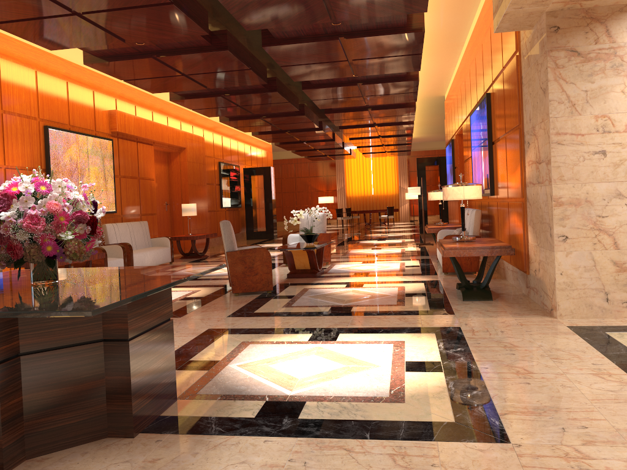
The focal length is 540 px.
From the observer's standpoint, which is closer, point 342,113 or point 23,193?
point 23,193

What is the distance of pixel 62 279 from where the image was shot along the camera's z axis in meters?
3.22

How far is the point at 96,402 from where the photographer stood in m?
2.69

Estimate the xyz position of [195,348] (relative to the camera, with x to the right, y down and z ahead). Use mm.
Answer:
(-954, 1095, 4391)

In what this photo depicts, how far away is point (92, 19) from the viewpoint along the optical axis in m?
6.02

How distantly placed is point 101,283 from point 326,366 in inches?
63.9

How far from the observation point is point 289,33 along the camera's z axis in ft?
23.4

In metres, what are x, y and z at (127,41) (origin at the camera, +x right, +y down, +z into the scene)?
(-2.45, -2.26, 7.13)

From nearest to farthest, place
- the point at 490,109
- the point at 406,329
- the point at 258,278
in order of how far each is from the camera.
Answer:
1. the point at 406,329
2. the point at 258,278
3. the point at 490,109

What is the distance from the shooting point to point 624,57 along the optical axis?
470 centimetres

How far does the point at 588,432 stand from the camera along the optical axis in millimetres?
2532

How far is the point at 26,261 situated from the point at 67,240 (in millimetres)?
261

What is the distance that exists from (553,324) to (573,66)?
2261 mm

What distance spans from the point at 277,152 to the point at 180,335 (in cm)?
2601

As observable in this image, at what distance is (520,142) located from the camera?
589 cm

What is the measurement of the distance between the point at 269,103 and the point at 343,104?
1664 millimetres

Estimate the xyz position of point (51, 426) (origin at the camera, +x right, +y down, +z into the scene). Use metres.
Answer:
(-1.24, 1.01, 2.57)

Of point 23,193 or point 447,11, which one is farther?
point 447,11

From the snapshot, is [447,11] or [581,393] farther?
[447,11]

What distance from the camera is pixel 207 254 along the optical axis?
13374mm

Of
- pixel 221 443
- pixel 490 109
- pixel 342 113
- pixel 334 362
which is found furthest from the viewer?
pixel 342 113

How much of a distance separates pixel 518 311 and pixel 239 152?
14.9m

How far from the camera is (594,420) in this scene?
2.66m
